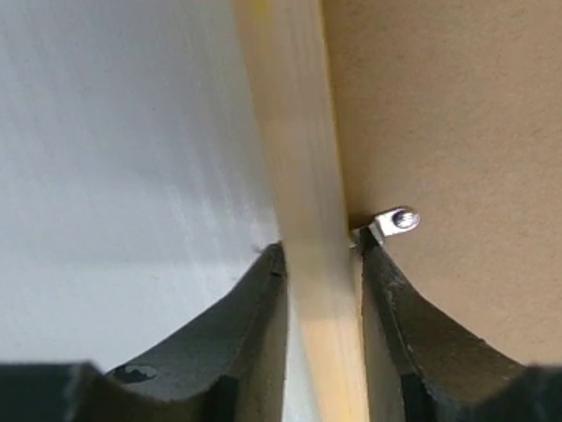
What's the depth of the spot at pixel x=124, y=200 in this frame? 16.7 centimeters
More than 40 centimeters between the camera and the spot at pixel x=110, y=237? no
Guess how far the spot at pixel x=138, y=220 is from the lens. 17.2 centimeters
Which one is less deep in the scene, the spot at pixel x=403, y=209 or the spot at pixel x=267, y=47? the spot at pixel x=267, y=47
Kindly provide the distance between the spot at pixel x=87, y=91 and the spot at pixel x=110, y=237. 4.7 centimeters
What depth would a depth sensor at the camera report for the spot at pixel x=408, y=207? 16.6 centimeters
